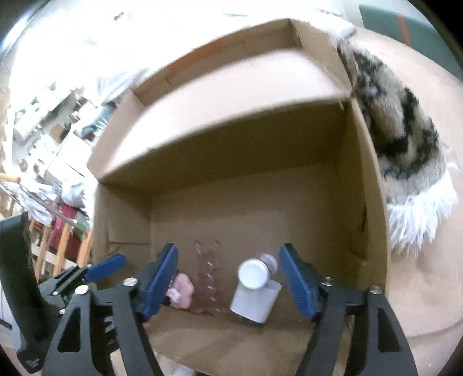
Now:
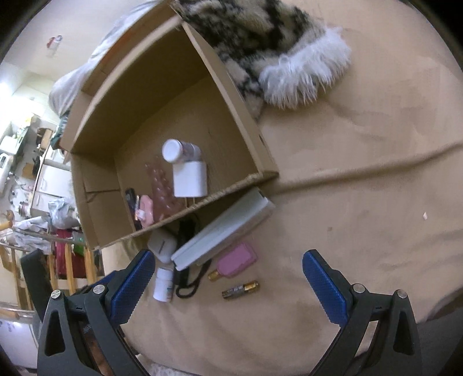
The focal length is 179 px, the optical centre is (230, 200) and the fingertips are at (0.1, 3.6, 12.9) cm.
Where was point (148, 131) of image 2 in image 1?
[210, 199]
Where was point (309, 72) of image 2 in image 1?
[425, 228]
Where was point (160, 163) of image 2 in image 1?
[217, 253]
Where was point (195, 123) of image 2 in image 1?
[280, 223]
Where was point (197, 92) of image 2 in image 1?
[298, 180]
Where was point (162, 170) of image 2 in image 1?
[218, 263]
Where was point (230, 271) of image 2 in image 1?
out of view
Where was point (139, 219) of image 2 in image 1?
[169, 297]
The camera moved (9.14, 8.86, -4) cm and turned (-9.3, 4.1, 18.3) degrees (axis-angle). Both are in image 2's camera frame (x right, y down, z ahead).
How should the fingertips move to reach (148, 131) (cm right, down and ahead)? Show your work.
Match in image 1: (210, 199)
Lens distortion: too large to triangulate
Estimated depth ≈ 25.8 cm
Right of the camera ≈ -13.6 cm
Down from the camera ≈ -11.4 cm
Offset = (right, down, depth) - fingertips = (-13.6, -11.4, 25.8) - (0.1, 3.6, 12.9) = (-13.7, -15.0, 12.9) cm
If I closed now, would that point be between the fingertips? no
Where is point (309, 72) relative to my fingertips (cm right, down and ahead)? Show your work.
Match in image 1: (425, 228)
Lens distortion: too large to triangulate
Estimated depth ≈ 13.6 cm
Right of the camera ≈ 8.2 cm
Down from the camera ≈ -13.3 cm
Offset = (right, down, depth) - fingertips = (8.2, -13.3, 13.6) - (0.1, 3.6, 12.9) = (8.1, -16.9, 0.7) cm
If I closed now, would that point be between the fingertips? no
